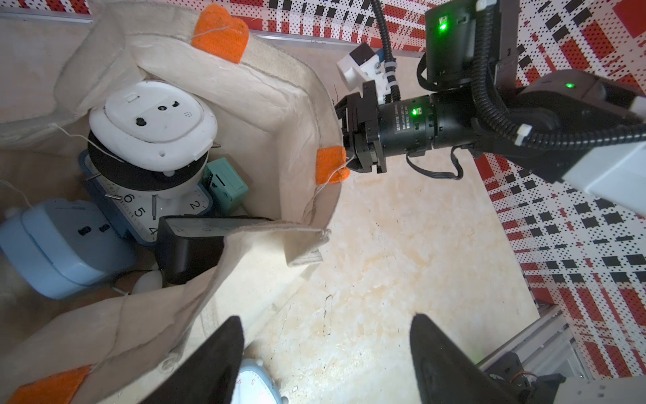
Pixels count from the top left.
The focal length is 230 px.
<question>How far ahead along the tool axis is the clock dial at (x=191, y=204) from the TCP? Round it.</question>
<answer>Approx. 22 centimetres</answer>
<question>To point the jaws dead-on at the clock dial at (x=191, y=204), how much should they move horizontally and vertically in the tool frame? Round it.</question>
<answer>Left by 19 centimetres and down by 6 centimetres</answer>
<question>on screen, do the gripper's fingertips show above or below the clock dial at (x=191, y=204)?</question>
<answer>Below</answer>
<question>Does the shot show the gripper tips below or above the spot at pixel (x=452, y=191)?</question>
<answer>Below</answer>
